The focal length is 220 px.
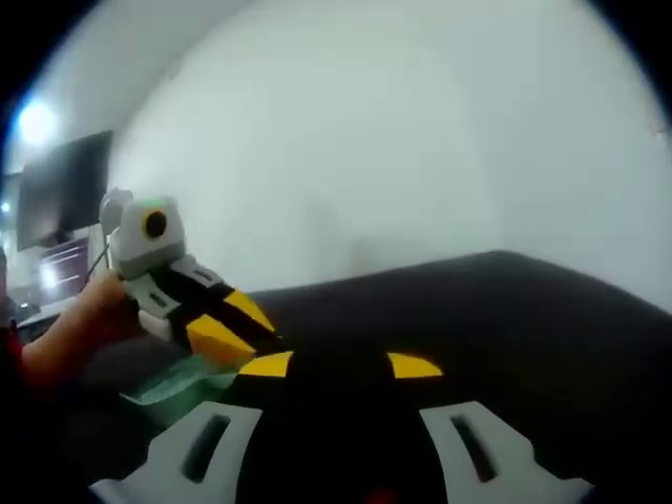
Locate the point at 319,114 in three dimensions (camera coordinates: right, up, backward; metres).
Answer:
(-0.060, 0.434, -0.601)

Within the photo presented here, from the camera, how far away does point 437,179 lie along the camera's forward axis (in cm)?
53.2

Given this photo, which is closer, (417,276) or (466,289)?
(466,289)

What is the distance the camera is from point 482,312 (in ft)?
0.681

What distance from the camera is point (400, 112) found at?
52.9 centimetres

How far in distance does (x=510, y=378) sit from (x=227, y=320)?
207 millimetres

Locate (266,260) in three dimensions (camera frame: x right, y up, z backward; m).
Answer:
(-0.246, -0.026, -0.726)

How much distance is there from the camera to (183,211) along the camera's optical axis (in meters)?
0.834

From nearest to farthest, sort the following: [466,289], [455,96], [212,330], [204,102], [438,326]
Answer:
[212,330]
[438,326]
[466,289]
[455,96]
[204,102]

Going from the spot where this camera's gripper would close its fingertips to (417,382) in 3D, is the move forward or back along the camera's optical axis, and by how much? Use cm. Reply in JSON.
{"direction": "back", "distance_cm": 5.3}

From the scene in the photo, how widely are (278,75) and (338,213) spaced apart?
1.983ft

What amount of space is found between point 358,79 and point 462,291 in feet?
2.192

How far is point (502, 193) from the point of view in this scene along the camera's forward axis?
0.430m

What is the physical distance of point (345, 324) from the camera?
11.26 inches

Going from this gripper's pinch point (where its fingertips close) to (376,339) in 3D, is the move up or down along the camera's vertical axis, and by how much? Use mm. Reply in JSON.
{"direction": "down", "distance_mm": 38}

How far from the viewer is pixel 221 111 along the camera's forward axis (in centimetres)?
71.4

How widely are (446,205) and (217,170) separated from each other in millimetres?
819

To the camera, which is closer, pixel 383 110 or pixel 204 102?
pixel 383 110

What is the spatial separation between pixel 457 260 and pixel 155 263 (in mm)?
574

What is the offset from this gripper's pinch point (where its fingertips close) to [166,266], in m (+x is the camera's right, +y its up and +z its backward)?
(-0.171, 0.043, -0.033)

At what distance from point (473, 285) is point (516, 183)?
28.9 cm

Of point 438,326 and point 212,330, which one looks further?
point 438,326

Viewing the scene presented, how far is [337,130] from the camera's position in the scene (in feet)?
1.946

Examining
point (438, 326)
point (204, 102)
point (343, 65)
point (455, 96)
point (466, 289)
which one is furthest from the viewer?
point (204, 102)

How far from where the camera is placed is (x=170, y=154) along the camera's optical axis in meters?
0.840

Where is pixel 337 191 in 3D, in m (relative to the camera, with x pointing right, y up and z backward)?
(-0.004, 0.176, -0.621)

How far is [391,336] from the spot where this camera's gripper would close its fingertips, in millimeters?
110
